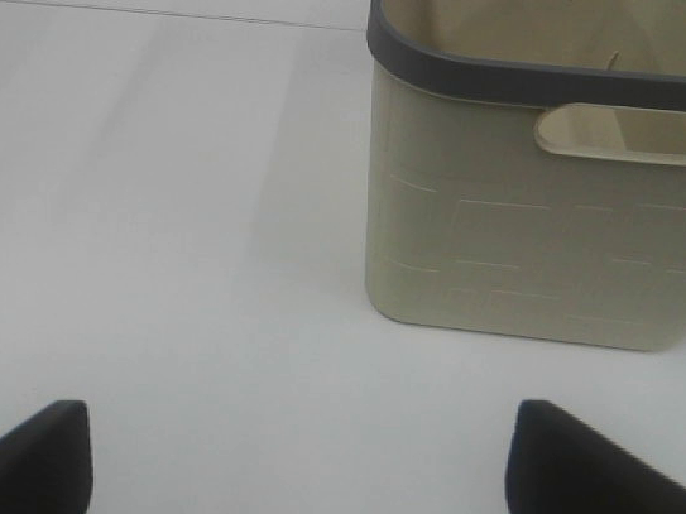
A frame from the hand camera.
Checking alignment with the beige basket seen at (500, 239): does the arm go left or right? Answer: Right
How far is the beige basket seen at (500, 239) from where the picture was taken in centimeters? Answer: Around 34.9 centimeters
